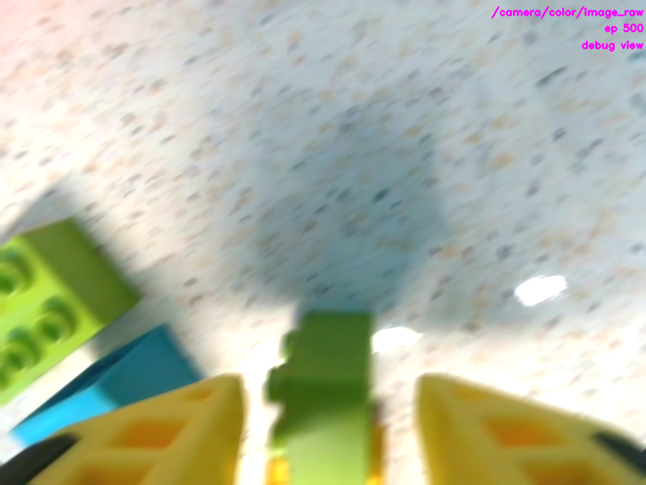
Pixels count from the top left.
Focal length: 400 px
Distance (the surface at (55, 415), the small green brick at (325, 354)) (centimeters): 7.0
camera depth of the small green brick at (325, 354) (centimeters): 9.1
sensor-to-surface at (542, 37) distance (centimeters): 8.5
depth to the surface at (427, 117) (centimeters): 9.3
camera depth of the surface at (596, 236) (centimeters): 9.5
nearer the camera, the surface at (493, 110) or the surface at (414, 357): surface at (493, 110)
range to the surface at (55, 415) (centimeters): 9.7
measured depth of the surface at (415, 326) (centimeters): 10.9
